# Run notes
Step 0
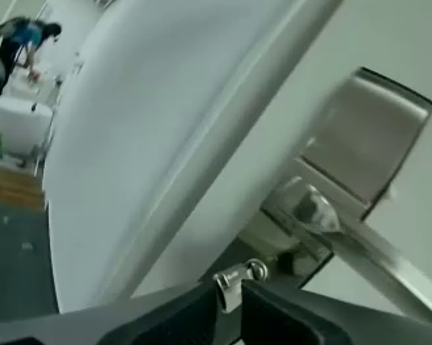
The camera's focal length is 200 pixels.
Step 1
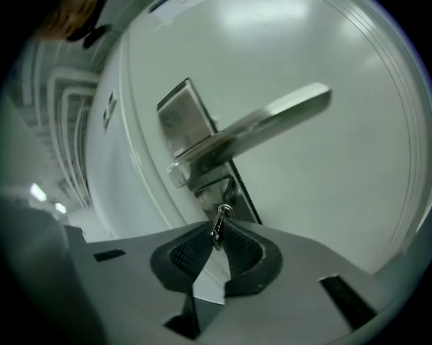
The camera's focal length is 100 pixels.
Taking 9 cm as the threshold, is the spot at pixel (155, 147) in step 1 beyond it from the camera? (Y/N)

Y

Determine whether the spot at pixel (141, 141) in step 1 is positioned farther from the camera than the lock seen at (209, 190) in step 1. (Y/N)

Y

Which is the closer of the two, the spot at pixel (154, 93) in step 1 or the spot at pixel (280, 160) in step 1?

When the spot at pixel (154, 93) in step 1 and the spot at pixel (280, 160) in step 1 are compared by distance to the camera, the closer is the spot at pixel (280, 160) in step 1.

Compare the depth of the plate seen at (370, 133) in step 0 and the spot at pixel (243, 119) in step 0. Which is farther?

In terms of distance to the camera, between the plate seen at (370, 133) in step 0 and the spot at pixel (243, 119) in step 0 the larger belongs to the spot at pixel (243, 119) in step 0.

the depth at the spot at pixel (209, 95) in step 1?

Measured from the camera, the spot at pixel (209, 95) in step 1 is 12 cm away.

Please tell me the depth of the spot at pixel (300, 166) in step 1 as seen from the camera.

The spot at pixel (300, 166) in step 1 is at a depth of 11 cm.

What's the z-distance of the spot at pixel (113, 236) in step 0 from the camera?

Looking through the camera, the spot at pixel (113, 236) in step 0 is about 42 cm away.

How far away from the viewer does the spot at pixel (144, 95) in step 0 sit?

The range from the camera to the spot at pixel (144, 95) in step 0 is 51 cm.

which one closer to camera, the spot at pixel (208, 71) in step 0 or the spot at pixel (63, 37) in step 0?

Comparing the spot at pixel (208, 71) in step 0 and the spot at pixel (63, 37) in step 0, the smaller distance from the camera belongs to the spot at pixel (208, 71) in step 0.

